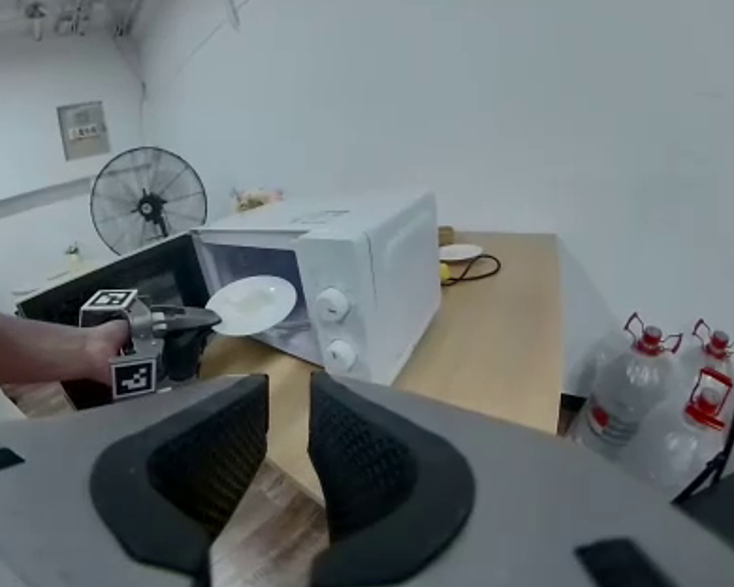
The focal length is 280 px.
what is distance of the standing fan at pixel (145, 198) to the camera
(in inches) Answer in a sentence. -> The standing fan at pixel (145, 198) has a depth from the camera of 52.0 in.
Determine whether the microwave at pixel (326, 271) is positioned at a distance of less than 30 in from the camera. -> yes
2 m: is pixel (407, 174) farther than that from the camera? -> no
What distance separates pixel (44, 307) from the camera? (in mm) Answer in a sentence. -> Seen from the camera, pixel (44, 307) lies at a depth of 291 mm.
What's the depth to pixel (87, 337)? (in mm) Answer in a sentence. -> Seen from the camera, pixel (87, 337) lies at a depth of 231 mm.
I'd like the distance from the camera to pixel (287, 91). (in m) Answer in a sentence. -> Relative to the camera, pixel (287, 91) sits at a depth of 1.125 m.
